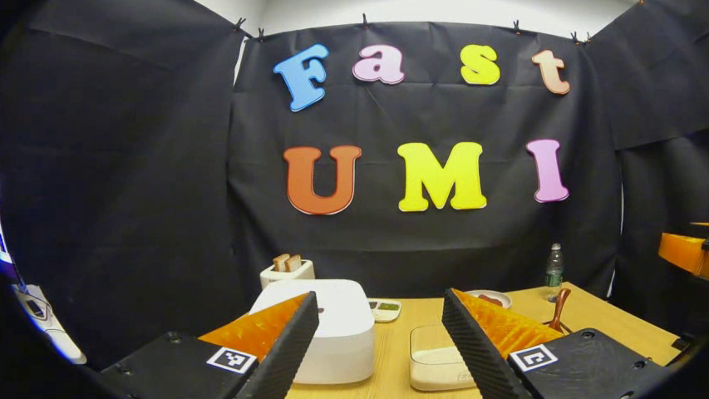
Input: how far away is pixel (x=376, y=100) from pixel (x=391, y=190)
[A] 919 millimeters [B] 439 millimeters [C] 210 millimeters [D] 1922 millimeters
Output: [B]
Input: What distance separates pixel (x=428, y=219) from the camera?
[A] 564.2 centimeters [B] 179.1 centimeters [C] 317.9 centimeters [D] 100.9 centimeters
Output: [D]
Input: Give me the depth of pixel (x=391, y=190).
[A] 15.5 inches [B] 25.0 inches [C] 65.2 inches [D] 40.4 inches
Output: [D]
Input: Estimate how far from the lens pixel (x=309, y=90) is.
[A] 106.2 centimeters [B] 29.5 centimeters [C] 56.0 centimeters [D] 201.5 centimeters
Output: [A]
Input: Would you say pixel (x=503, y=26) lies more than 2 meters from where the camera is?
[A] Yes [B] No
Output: [B]
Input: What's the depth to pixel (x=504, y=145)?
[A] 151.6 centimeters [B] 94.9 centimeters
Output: [B]
